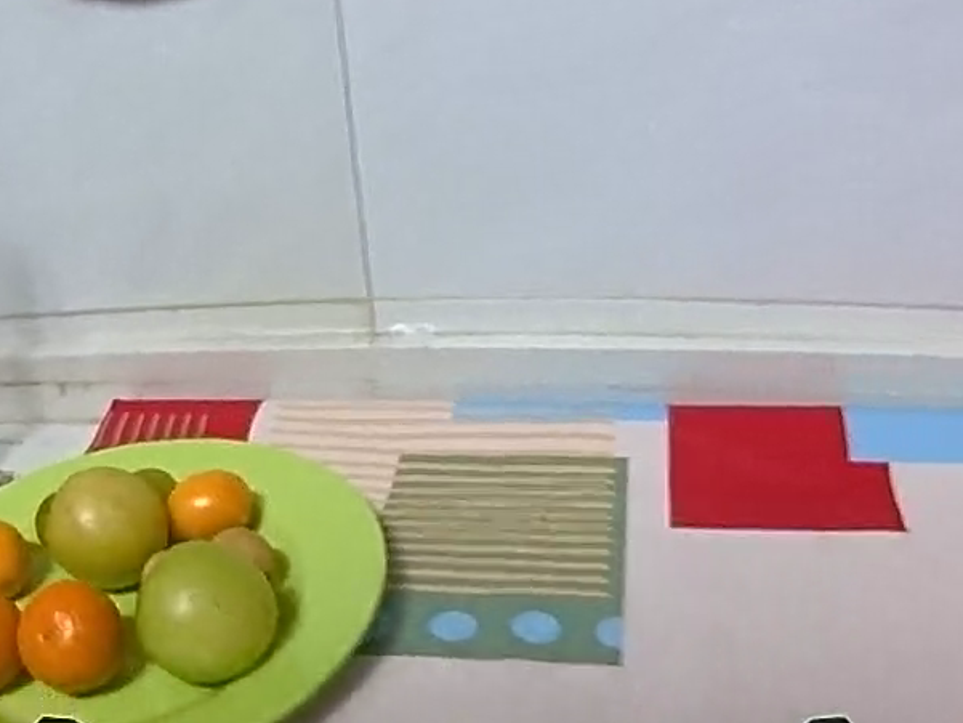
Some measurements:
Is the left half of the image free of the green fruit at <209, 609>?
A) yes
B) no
B

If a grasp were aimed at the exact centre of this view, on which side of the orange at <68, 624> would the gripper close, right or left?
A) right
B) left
A

